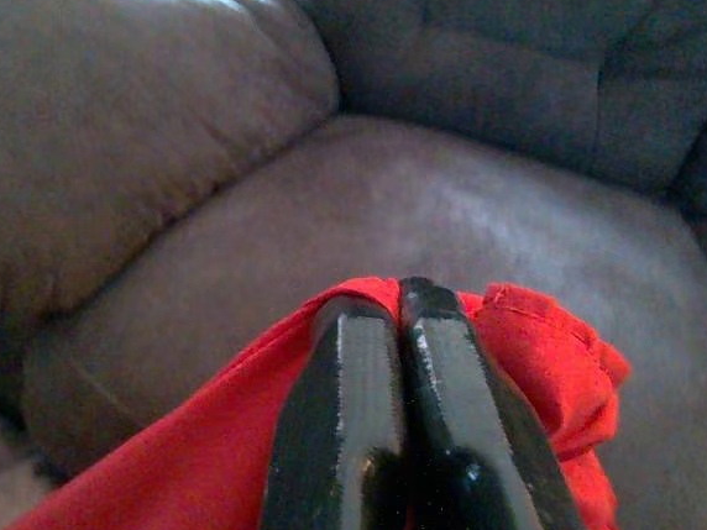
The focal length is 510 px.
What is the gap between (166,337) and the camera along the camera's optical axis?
35.0cm

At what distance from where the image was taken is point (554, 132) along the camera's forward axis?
62.3 cm

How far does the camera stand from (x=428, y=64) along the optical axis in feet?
2.08

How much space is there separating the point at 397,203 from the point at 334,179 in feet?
0.23

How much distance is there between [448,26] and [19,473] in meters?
0.64

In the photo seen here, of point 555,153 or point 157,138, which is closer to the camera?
point 157,138

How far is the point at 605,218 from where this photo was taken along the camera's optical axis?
526 mm

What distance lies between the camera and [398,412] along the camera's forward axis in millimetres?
61

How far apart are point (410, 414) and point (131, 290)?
1.145 ft

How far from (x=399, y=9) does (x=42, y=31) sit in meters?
0.41

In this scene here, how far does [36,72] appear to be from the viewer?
0.35 m

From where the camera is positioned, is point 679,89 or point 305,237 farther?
point 679,89

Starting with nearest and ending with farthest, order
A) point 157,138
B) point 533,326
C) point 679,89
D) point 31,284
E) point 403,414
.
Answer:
point 403,414, point 533,326, point 31,284, point 157,138, point 679,89

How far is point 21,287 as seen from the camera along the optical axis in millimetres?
316

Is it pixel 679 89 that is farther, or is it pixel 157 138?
pixel 679 89

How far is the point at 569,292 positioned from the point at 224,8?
46.1cm

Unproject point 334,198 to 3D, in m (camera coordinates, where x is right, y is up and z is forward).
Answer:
(-0.018, 0.062, 0.467)

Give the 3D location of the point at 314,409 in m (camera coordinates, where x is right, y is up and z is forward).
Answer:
(-0.005, -0.018, 0.062)

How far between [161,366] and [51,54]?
24.0cm

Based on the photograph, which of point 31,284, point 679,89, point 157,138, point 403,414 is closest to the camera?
point 403,414

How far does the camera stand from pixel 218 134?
1.489 ft

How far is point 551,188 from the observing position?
55.9 centimetres

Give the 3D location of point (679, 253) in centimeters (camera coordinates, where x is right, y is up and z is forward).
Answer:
(33.0, 1.1, 50.6)
